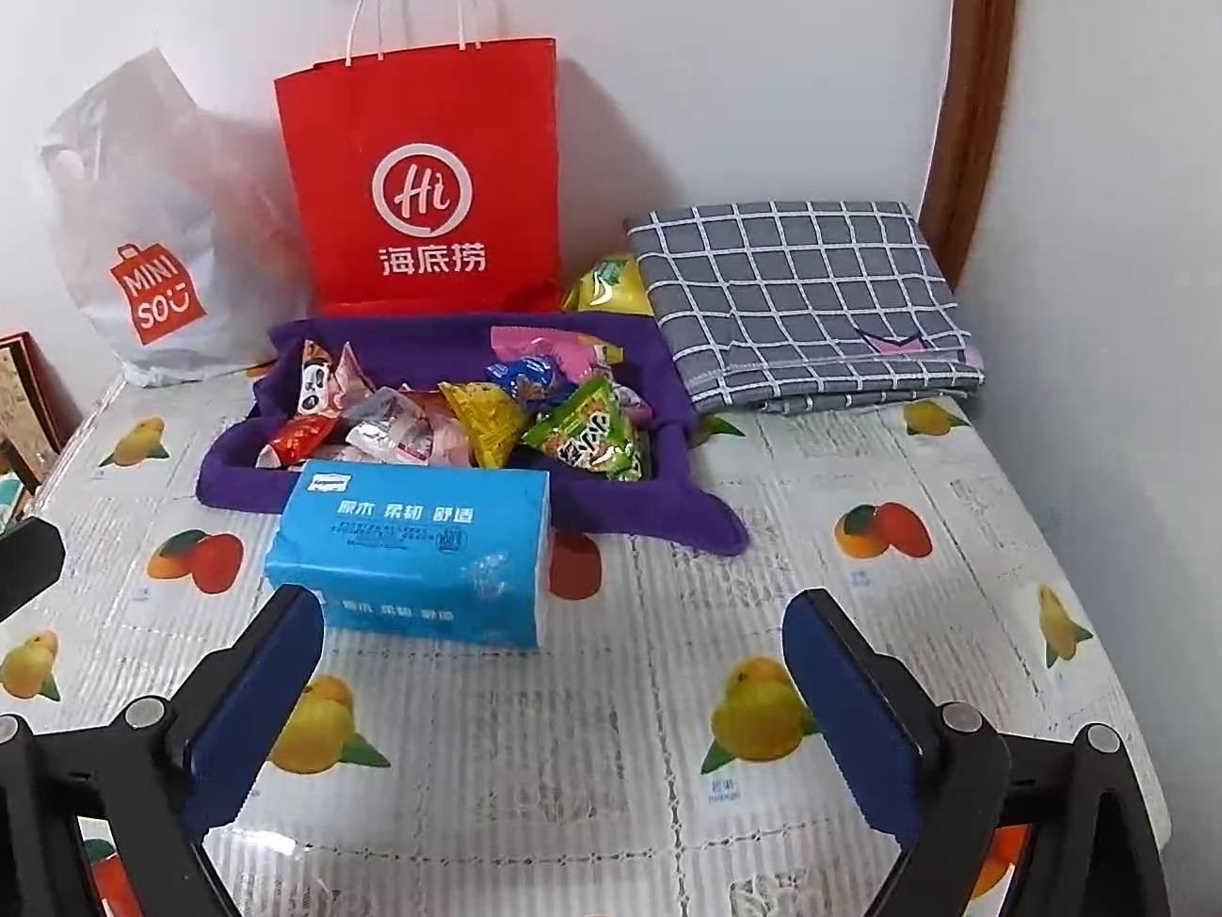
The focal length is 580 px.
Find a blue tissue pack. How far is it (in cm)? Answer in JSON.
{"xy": [425, 552], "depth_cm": 29.2}
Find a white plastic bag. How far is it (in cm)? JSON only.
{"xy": [178, 254], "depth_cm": 41.6}
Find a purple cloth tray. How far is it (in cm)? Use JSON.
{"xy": [419, 352], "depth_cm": 51.9}
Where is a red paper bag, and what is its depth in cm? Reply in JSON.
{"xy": [425, 156], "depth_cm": 42.1}
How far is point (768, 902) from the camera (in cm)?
19.4
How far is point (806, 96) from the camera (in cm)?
49.6
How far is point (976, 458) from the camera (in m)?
0.411
